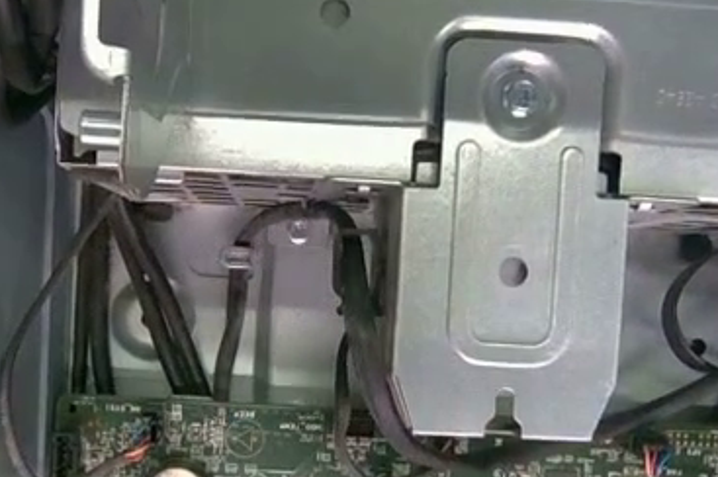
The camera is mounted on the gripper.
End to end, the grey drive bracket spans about 0.081m.
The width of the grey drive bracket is 0.049m.
